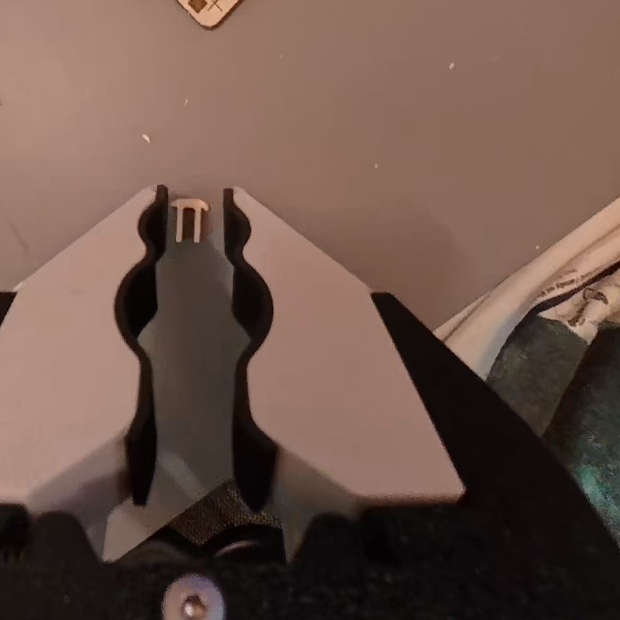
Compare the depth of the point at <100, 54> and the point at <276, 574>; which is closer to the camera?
point at <276, 574>
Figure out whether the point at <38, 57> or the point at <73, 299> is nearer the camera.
point at <73, 299>
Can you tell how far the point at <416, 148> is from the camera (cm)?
16.8
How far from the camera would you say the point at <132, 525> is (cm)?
18.1
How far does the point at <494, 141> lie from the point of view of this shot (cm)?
17.3
